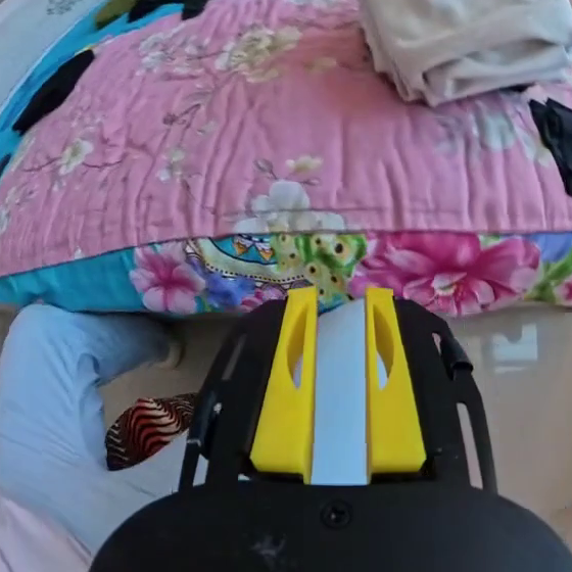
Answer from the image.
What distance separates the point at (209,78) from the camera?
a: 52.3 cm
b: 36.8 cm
a
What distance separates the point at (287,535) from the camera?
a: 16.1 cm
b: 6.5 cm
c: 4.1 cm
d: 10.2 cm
c
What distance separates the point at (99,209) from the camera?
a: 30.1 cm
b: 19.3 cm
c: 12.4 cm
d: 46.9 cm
d
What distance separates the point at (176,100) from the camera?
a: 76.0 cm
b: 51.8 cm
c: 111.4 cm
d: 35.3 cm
b
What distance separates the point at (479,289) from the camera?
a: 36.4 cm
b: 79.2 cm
a
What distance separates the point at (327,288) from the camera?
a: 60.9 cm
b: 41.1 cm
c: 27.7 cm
b
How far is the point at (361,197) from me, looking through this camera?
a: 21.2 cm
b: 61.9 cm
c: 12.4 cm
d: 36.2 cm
d
